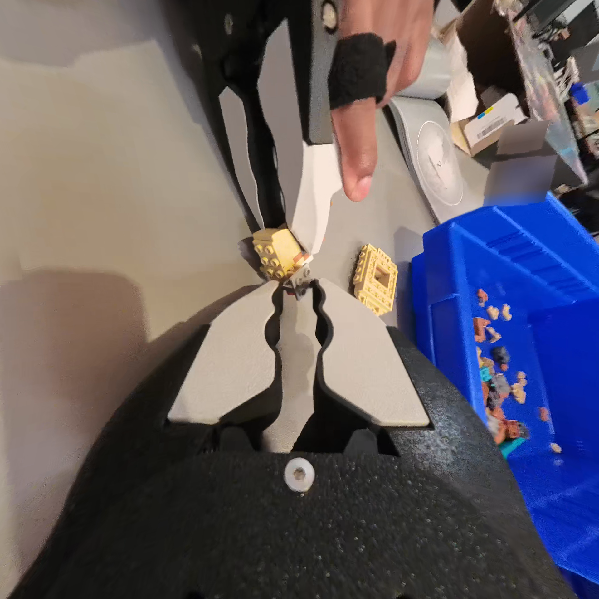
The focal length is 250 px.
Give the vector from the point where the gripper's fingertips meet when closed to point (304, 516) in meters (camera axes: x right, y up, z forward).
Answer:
(0.001, -0.047, -0.100)

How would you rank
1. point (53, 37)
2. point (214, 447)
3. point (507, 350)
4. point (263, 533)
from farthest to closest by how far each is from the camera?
point (507, 350), point (53, 37), point (214, 447), point (263, 533)

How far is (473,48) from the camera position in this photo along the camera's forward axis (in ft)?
1.37

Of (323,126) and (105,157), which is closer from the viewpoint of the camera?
(323,126)

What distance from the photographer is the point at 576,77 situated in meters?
1.88

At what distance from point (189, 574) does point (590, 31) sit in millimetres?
4515

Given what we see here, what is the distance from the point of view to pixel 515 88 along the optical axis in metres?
0.38

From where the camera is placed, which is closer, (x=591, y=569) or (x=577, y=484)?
(x=591, y=569)

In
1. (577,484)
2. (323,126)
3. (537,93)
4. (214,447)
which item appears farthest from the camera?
(537,93)

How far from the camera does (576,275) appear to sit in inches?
10.51

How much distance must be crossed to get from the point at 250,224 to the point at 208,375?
4.52 inches

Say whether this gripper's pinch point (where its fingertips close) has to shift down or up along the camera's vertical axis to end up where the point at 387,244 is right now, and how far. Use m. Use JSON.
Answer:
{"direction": "up", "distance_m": 0.044}

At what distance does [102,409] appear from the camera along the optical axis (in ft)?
0.35

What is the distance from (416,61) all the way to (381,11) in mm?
45

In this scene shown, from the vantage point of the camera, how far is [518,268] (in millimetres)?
257

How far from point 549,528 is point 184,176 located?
0.29 m

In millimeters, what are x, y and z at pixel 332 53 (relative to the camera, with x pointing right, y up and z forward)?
(12, 89, 91)

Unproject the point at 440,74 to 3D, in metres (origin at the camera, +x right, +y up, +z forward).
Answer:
(0.171, 0.274, 0.306)

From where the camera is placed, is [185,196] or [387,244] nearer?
[185,196]

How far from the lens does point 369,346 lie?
0.09m

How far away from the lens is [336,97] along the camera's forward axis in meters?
0.11

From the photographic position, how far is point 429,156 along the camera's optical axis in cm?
30.7

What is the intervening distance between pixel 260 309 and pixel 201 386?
3.9 cm

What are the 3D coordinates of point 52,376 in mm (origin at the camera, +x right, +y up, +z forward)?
(-99, -31, 101)

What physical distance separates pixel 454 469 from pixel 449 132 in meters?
0.43

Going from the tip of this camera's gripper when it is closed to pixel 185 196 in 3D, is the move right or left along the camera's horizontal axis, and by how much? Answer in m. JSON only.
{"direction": "left", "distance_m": 0.066}

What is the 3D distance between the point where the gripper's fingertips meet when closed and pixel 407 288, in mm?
139
